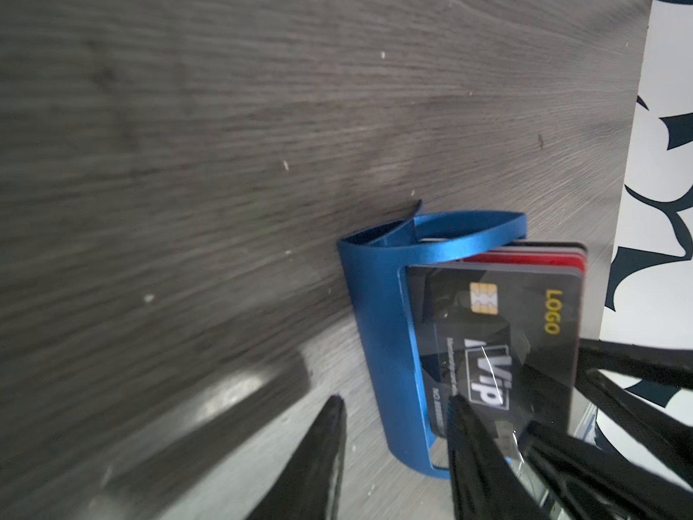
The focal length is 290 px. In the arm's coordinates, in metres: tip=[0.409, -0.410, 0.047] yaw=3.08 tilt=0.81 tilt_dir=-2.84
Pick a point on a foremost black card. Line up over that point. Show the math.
Foremost black card: pixel (508, 333)
Where the gripper would land: (344, 384)
Error right in the picture ≈ 0.032 m
Error up in the picture ≈ 0.026 m
Picture right, in the arm's axes = (cos(yaw), sin(yaw)) = (cos(3.08), sin(3.08)) = (-0.998, 0.062)
Picture up, in the arm's axes = (-sin(yaw), cos(yaw)) = (-0.062, -0.998)
Move = error right × picture right + error up × picture up = 0.032 × (-0.998, 0.062) + 0.026 × (-0.062, -0.998) = (-0.034, -0.024) m
New position = tip + move = (0.409, -0.410) + (-0.034, -0.024) = (0.375, -0.434) m
Length of the move = √((-0.034)² + (-0.024)²) = 0.042 m
Lined up before moving (within 0.02 m)? 0.042 ≥ 0.02, so no
